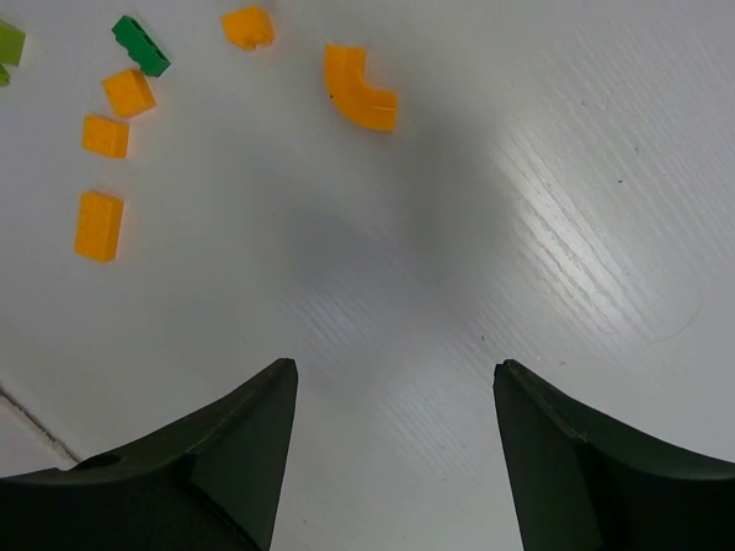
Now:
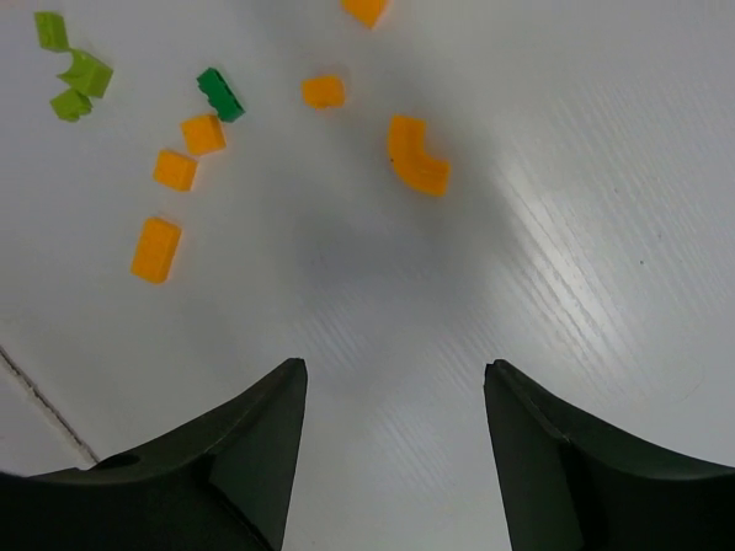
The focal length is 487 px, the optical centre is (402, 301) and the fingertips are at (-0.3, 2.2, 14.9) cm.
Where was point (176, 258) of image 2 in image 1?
[122, 234]
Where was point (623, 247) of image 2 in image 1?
[597, 166]
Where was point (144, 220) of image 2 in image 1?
[81, 194]
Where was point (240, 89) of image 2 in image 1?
[161, 36]
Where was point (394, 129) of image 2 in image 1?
[329, 61]
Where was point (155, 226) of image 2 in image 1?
[93, 200]
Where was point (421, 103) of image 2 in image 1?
[362, 33]
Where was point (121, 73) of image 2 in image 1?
[32, 34]
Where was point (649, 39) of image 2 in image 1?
out of view
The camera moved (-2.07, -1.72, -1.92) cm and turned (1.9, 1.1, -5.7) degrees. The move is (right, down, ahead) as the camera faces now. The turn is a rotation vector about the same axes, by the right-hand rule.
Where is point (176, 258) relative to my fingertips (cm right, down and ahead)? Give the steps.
In image 1: (122, 234)
Lens distortion: small
Without the rotation = (122, 234) rotated by (-1.9, -1.1, 5.7) degrees = (118, 222)
Parallax in x = 118 - 176 = -58 px
Pixels from centre = 118 - 402 = -284 px
Depth = (focal length · move right - pixels from centre · move ahead) / parallax = (487 · (-2.07) - (-284) · (-1.92)) / (-58) = (-1008.09 - 545.28) / (-58) = -1553.37 / (-58) = 26.8 cm
Right of the camera = (x - centre x) · depth / focal length = (176 - 402) · 26.8 / 487 = -12.4 cm
Down from the camera = (y - centre y) · depth / focal length = (258 - 301) · 26.8 / 487 = -2.4 cm
Offset = (right, down, depth) - fingertips = (-12.4, -2.4, 26.8) - (-0.3, 2.2, 14.9) = (-12.1, -4.6, 11.9) cm
Between the fingers? no
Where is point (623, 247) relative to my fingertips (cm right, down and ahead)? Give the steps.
In image 1: (597, 166)
Lens distortion: small
Without the rotation = (597, 166) rotated by (-1.9, -1.1, 5.7) degrees = (596, 203)
Parallax in y = 203 - 247 = -44 px
Pixels from centre = 203 - 301 = -98 px
Depth = (focal length · move down - pixels from centre · move ahead) / parallax = (487 · (-1.72) - (-98) · (-1.92)) / (-44) = (-837.64 - 188.16) / (-44) = -1025.8 / (-44) = 23.3 cm
Right of the camera = (x - centre x) · depth / focal length = (623 - 402) · 23.3 / 487 = 10.6 cm
Down from the camera = (y - centre y) · depth / focal length = (247 - 301) · 23.3 / 487 = -2.6 cm
Offset = (right, down, depth) - fingertips = (10.6, -2.6, 23.3) - (-0.3, 2.2, 14.9) = (10.9, -4.8, 8.4) cm
Between the fingers? no
